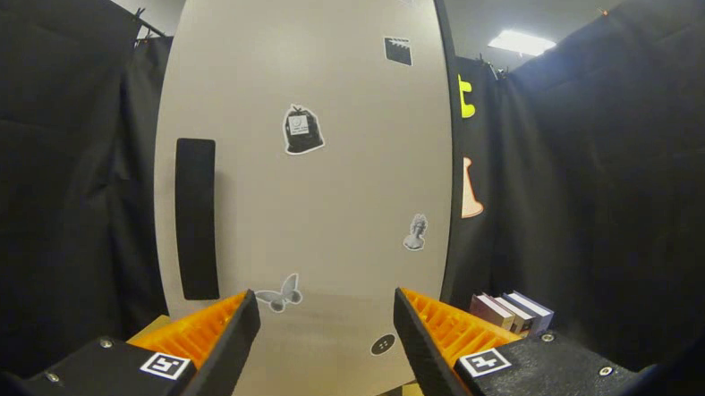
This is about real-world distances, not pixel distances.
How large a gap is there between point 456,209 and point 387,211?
0.13 meters

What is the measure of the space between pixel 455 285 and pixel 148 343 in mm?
1131

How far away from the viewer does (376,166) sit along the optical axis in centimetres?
31.9

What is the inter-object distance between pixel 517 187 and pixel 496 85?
0.64 meters

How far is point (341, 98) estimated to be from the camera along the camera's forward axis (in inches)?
11.39

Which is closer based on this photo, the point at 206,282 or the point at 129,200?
the point at 206,282

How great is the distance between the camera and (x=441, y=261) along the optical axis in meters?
0.39

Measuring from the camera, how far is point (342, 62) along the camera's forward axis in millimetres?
285

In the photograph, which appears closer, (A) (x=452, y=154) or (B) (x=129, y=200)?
(A) (x=452, y=154)

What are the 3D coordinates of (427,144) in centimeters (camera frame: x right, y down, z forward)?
(9.8, -7.7, 35.6)

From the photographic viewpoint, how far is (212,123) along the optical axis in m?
0.23

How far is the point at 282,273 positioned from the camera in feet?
0.90

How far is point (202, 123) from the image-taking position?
220 millimetres

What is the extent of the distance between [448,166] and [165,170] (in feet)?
1.13

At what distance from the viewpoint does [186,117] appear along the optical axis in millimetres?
211

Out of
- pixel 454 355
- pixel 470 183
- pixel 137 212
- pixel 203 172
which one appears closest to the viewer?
pixel 454 355

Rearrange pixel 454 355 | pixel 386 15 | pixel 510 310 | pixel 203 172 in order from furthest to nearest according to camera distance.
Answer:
pixel 510 310, pixel 386 15, pixel 203 172, pixel 454 355

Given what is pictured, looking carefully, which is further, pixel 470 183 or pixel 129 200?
pixel 470 183

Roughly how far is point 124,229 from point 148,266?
160 millimetres

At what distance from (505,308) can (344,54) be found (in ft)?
2.09

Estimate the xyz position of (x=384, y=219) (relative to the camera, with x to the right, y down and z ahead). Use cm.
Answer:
(3.7, 2.9, 33.0)

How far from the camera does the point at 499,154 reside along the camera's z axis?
1158mm

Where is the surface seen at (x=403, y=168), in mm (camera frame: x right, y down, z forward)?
(62, -39, 339)
